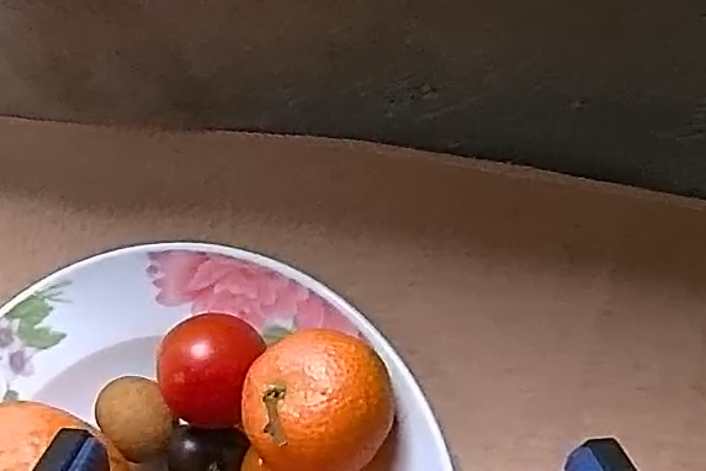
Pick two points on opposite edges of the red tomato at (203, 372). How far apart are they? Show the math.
Actual size ~ 3.0 cm
Edges: (187, 420), (223, 314)
Size in the image = sqrt((223 - 187)**2 + (420 - 314)**2) = 112 px
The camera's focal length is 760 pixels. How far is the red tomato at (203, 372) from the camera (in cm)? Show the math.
Distance = focal length * actual size / size in the image = 760 * 3.0 / 112 = 20.4 cm
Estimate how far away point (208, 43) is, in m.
0.205
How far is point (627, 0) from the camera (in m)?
0.148
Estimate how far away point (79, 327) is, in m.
0.228
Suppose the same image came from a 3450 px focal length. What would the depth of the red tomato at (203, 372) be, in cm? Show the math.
Distance = focal length * actual size / size in the image = 3450 * 3.0 / 112 = 92.4 cm
